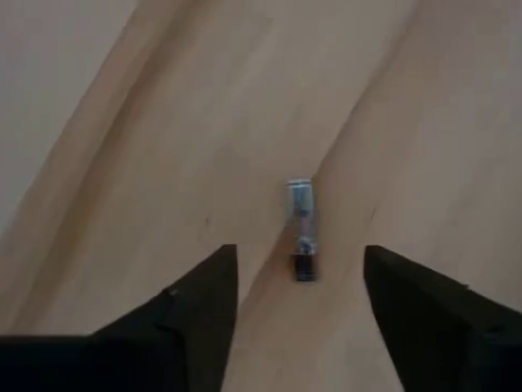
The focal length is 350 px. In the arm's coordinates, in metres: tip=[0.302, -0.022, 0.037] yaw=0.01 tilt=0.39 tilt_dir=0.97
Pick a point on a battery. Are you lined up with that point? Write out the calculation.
Battery: at (301, 231)
Going straight down, the gripper lands at: (271, 241)
Error right in the image ≈ 0.013 m
Error up in the image ≈ 0.004 m
Image right, in the arm's axes = (cos(yaw), sin(yaw)) = (cos(0.01), sin(0.01)) = (1.000, 0.010)
Image up, in the arm's axes = (-sin(yaw), cos(yaw)) = (-0.010, 1.000)
Move = error right * image right + error up * image up = 0.013 * (1.000, 0.010) + 0.004 * (-0.010, 1.000) = (0.013, 0.004) m
Goal = tip + move = (0.302, -0.022) + (0.013, 0.004) = (0.315, -0.018) m
Length of the move = sqrt(0.013^2 + 0.004^2) = 0.014 m
Lined up (within 0.02 m)? 0.014 < 0.02, so yes
